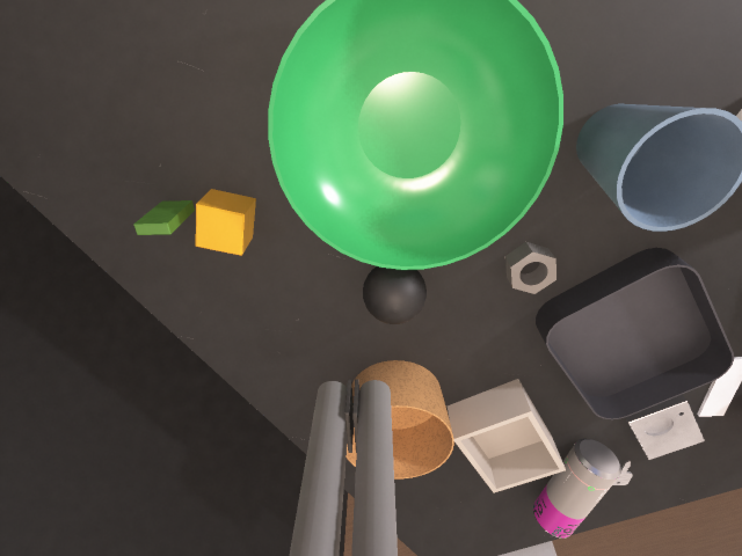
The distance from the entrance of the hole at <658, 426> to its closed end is 3 mm.
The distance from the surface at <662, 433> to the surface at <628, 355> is 129 mm.
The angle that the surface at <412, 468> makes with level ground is 87°.
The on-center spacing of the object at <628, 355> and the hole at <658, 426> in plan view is 145 mm.
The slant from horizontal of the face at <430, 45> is 27°.
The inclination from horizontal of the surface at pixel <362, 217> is 41°.
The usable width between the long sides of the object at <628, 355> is 134 mm.
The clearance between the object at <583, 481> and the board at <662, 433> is 32 mm.
